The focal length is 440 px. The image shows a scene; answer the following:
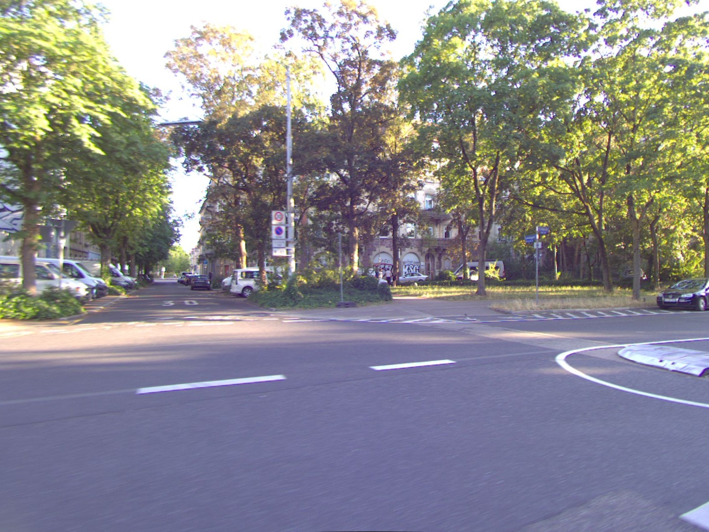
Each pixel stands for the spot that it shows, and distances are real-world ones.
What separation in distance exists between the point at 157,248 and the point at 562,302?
6024 cm

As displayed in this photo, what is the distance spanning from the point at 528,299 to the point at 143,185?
87.5 feet

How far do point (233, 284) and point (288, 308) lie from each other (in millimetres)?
11082

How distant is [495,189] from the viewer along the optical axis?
91.1ft

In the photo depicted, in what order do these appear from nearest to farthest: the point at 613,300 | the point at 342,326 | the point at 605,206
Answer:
the point at 342,326
the point at 613,300
the point at 605,206

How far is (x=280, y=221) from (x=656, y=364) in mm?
15320

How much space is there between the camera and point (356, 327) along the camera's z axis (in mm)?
11923

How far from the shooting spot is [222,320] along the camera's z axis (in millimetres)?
14071

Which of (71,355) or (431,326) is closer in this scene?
(71,355)

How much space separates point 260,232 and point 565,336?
55.0 ft

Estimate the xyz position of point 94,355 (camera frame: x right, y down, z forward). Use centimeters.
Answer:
(-472, 157, 813)

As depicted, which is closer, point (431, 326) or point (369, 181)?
point (431, 326)

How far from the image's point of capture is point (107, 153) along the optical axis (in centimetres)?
1575

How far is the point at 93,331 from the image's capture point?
12158mm

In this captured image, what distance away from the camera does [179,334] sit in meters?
11.1

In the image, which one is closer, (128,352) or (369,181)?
(128,352)

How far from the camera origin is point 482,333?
10.6 meters

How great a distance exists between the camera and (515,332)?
10779mm

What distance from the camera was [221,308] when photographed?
19.3 m

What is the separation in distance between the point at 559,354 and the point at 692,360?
1991 mm

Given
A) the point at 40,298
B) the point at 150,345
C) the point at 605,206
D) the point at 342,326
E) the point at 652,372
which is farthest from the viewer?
the point at 605,206

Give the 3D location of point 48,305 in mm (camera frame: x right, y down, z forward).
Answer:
(-10120, 1250, 14886)

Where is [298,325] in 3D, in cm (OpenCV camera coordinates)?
(-163, 166, 1270)
